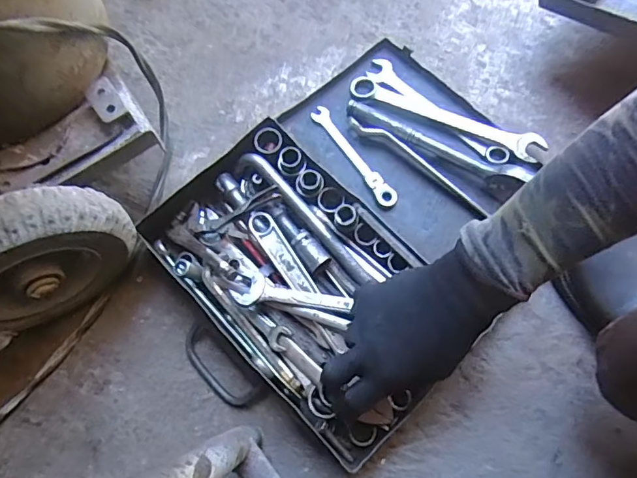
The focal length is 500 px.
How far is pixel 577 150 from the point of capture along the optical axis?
1.104ft

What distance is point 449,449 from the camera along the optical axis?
0.50m

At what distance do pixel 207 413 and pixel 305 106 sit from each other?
37.0 cm

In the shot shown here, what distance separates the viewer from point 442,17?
678 millimetres

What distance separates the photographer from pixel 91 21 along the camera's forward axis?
18.52 inches

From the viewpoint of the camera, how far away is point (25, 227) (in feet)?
1.28

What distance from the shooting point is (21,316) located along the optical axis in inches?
19.10

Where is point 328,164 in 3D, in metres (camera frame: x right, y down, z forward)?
(0.012, -0.087, 0.580)

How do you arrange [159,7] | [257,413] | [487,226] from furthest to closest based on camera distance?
[159,7] → [257,413] → [487,226]

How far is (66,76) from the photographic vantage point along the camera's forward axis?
46.6 cm

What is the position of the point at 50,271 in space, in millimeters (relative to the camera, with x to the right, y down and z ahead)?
(-245, 30, 455)

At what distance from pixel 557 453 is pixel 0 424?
1.862 ft

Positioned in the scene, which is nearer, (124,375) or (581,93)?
(124,375)

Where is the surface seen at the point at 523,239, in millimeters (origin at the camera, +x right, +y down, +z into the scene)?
(143, 1, 348)

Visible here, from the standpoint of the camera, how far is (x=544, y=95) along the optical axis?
2.093 feet

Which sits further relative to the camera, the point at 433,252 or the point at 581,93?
the point at 581,93

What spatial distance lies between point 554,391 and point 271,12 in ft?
1.92

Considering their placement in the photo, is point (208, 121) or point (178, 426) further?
point (208, 121)

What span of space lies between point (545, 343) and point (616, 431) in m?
0.10

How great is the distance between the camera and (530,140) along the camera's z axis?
0.59 meters

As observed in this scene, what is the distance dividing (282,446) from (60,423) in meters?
0.23

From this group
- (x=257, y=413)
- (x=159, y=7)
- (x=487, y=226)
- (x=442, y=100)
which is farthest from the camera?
(x=159, y=7)

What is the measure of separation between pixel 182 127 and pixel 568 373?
52.7 centimetres
